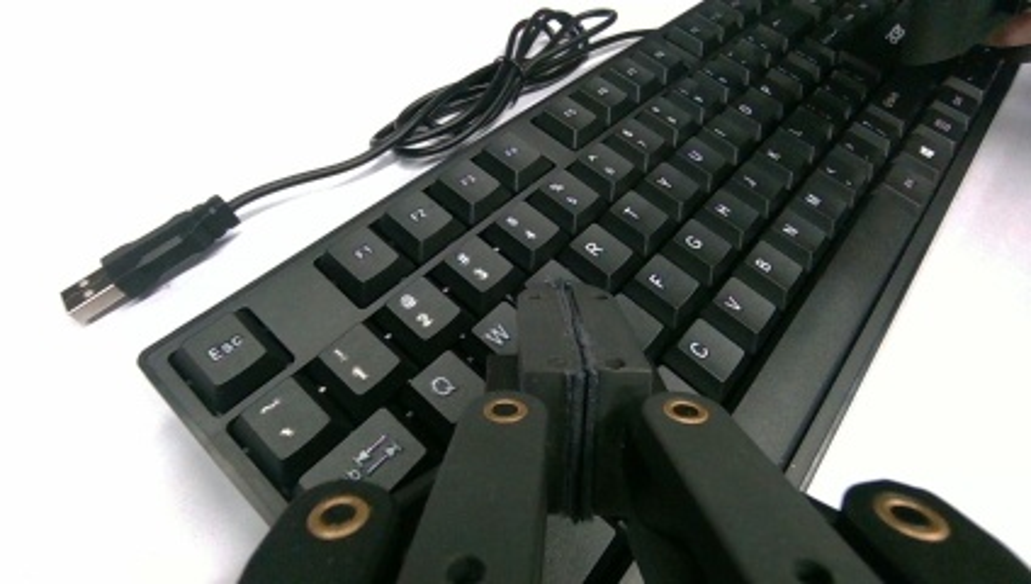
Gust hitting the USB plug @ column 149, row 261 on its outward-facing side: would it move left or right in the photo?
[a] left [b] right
b
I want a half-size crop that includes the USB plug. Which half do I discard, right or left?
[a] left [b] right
b
